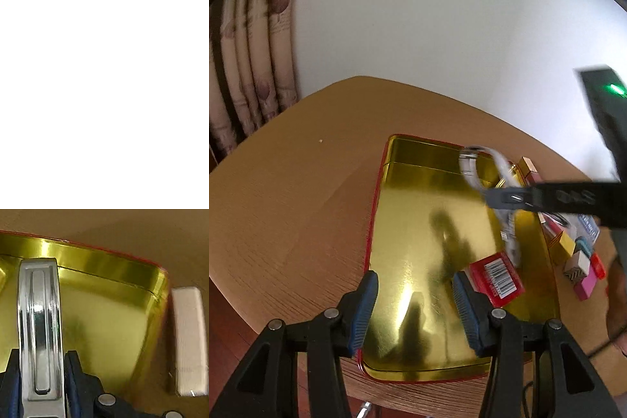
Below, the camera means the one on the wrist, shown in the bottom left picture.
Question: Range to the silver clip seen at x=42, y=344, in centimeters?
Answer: About 10.2 centimeters.

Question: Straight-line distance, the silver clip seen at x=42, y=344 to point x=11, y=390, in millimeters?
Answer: Around 27 millimeters.

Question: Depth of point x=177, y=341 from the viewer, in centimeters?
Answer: I'd estimate 13.9 centimeters.

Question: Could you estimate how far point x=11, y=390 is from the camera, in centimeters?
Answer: Maybe 8.2 centimeters.

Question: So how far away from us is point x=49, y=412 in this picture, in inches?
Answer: It's 3.4 inches away.

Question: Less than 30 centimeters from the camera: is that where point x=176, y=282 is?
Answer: Yes

